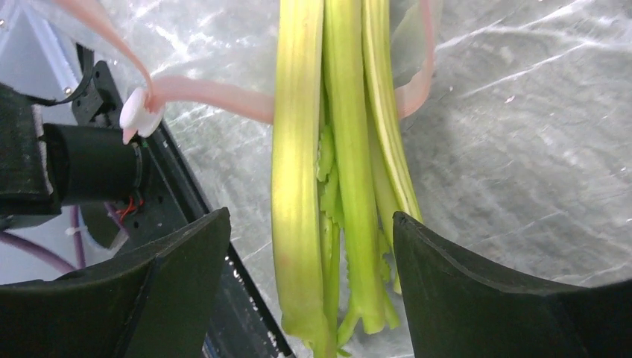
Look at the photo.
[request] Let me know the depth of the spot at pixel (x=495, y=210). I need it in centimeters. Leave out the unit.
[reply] 16.9
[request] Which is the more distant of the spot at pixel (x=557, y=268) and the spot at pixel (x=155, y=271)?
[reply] spot at pixel (x=557, y=268)
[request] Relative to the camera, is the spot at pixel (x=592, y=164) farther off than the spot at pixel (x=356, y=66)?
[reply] Yep.
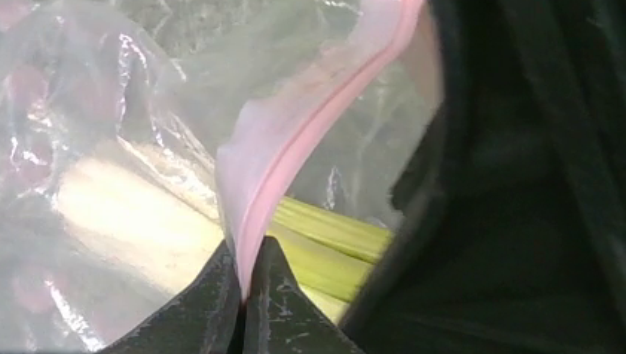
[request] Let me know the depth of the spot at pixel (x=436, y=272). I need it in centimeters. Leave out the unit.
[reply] 12.6
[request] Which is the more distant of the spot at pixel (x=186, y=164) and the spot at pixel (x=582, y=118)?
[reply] spot at pixel (x=186, y=164)
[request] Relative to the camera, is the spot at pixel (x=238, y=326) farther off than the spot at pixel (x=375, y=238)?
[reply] Nope.
